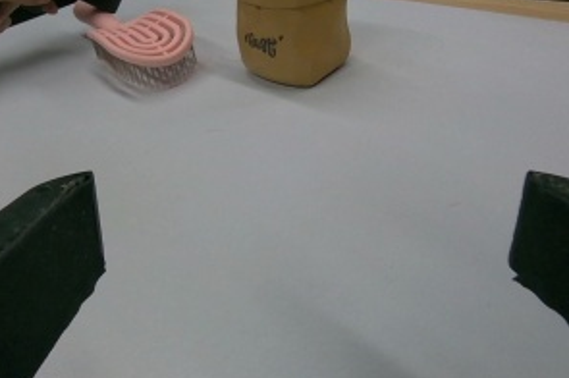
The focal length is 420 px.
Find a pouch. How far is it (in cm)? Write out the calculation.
Location: (294, 22)
Endpoints: (237, 20), (347, 15)
Span in pixels = √((347 − 237)² + (20 − 15)²) = 110 px
True span ≈ 7.7 cm
Depth = focal length × true span / span in pixels = 420 × 7.7 / 110 = 29.4 cm
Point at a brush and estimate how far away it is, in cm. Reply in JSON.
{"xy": [149, 37], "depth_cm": 34.1}
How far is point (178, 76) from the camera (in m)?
0.345
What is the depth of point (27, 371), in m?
0.066
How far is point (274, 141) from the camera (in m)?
0.256
